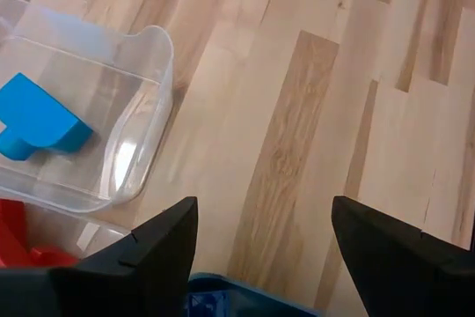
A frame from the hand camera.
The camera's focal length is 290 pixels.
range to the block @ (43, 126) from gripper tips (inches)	7.9
